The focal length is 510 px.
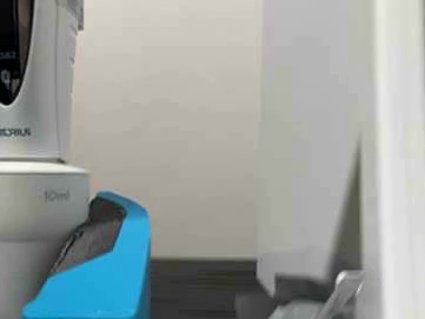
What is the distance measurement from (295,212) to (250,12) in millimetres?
572

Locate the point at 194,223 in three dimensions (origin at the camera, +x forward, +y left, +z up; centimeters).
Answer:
(96.7, 3.4, -12.1)

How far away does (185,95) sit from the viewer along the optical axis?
0.949m

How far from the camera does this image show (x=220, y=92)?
0.940 meters

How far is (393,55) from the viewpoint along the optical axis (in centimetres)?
20.6

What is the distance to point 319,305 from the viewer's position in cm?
30.6

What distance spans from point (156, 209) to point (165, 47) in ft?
0.997

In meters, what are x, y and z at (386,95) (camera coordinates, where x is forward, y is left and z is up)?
(0.204, -0.068, 0.025)

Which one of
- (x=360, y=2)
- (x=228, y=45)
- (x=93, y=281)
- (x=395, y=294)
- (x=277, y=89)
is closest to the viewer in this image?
(x=93, y=281)

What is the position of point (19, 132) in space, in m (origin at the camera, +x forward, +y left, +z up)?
(0.113, 0.043, 0.006)

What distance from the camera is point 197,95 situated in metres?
0.946

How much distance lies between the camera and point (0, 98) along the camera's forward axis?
0.369 feet

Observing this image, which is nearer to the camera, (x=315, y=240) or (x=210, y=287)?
(x=315, y=240)

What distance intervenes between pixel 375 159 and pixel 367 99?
0.090 ft

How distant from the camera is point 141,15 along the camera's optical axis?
940mm

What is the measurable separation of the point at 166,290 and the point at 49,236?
21.77 inches

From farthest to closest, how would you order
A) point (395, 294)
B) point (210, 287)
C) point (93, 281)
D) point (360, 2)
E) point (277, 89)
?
point (210, 287)
point (277, 89)
point (360, 2)
point (395, 294)
point (93, 281)

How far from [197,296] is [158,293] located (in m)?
0.048

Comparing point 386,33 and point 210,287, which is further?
point 210,287

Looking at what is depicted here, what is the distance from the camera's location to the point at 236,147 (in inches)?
37.32

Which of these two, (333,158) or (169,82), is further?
(169,82)

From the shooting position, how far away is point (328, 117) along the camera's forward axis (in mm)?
361

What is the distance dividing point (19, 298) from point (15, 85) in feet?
0.151
